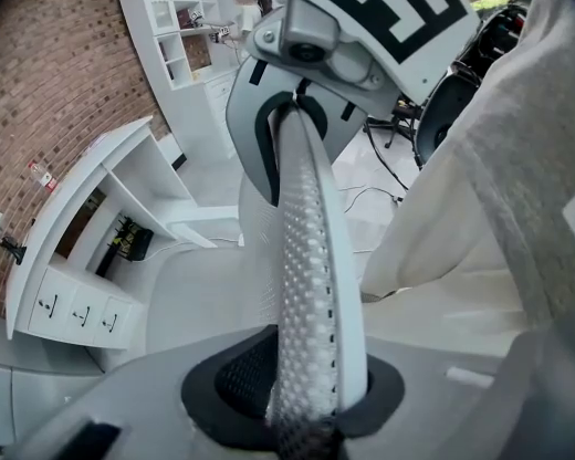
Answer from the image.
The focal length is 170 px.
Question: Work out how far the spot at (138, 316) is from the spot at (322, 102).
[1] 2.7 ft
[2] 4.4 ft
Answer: 2

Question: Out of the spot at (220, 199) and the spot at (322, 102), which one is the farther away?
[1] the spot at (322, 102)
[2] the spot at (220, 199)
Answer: 2

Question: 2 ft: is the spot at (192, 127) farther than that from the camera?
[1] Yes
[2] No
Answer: 1

